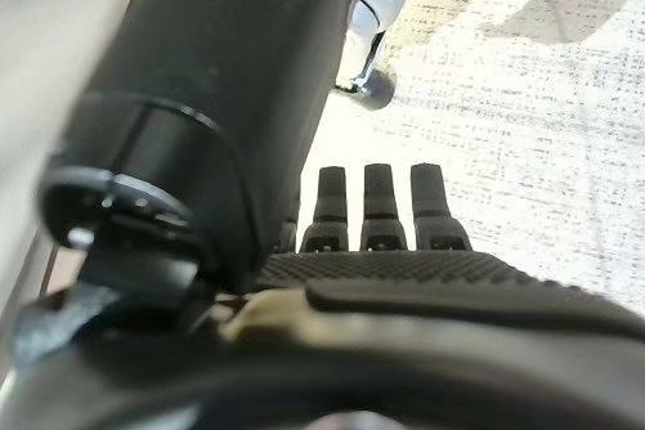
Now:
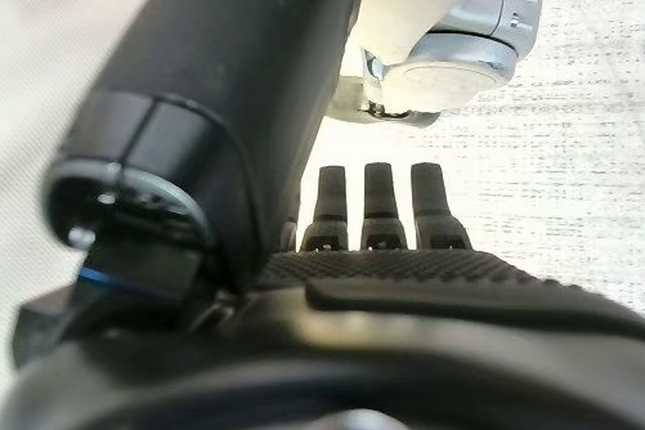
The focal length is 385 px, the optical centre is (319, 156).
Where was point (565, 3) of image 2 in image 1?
[531, 15]
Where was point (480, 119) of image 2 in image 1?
[428, 112]
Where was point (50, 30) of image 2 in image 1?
out of view
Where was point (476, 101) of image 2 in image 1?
[427, 94]
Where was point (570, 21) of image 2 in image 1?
[532, 33]
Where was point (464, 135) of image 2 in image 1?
[408, 125]
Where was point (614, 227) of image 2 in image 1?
[529, 240]
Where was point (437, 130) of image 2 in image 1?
[384, 115]
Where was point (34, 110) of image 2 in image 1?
out of view
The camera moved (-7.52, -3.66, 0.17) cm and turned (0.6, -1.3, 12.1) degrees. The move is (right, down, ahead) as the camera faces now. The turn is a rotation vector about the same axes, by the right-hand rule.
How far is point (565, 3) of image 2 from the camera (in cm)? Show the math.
Match in image 1: (531, 15)
Lens distortion: small
Corrected for the turn = (531, 15) rotated by (-0.6, 1.3, -12.1) degrees = (507, -25)
Shift in x = 507 - 565 = -58 px
Pixels from centre = 507 - 319 = 188 px
Depth = (focal length × move right - pixels from centre × move ahead) / shift = (385 × (-7.52) - 188 × 0.17) / (-58) = (-2895.2 - 31.96) / (-58) = -2927.16 / (-58) = 50.5 cm
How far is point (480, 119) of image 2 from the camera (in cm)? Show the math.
Match in image 1: (428, 112)
Lens distortion: small
Corrected for the turn = (428, 112) rotated by (-0.6, 1.3, -12.1) degrees = (426, 93)
Shift in x = 426 - 480 = -54 px
Pixels from centre = 426 - 319 = 107 px
Depth = (focal length × move right - pixels from centre × move ahead) / shift = (385 × (-7.52) - 107 × 0.17) / (-54) = (-2895.2 - 18.19) / (-54) = -2913.39 / (-54) = 54.0 cm
